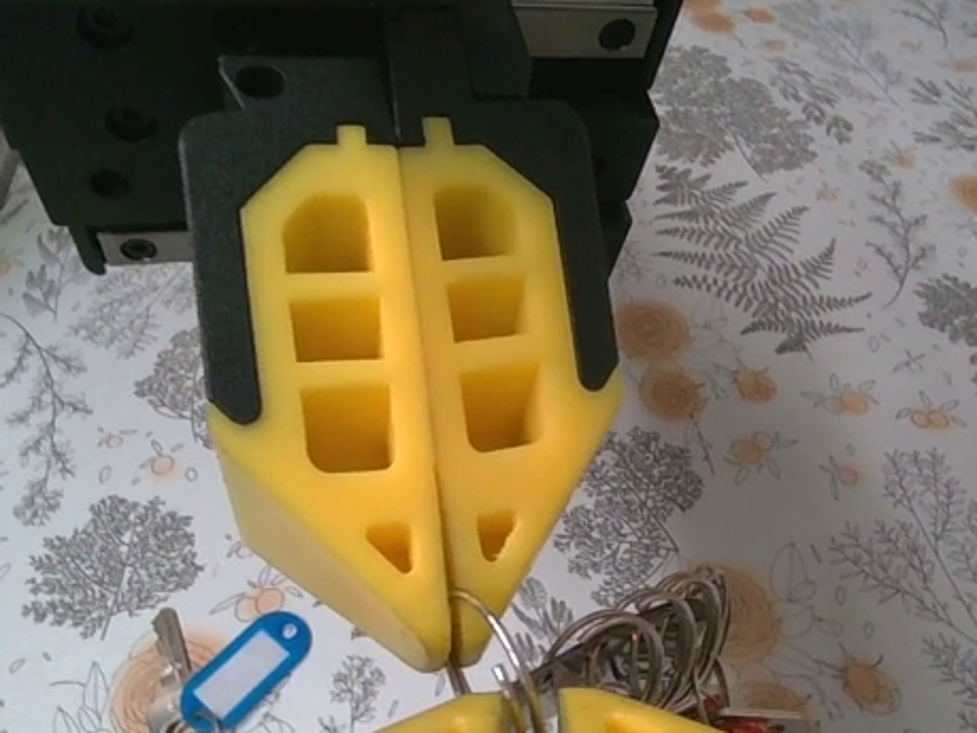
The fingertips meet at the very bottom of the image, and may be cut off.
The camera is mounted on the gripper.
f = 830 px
Is the blue-tagged key @ [224, 691] at a distance of less than 30 centimetres from the tips of the gripper fingers? Format: JSON
Answer:
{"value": true}
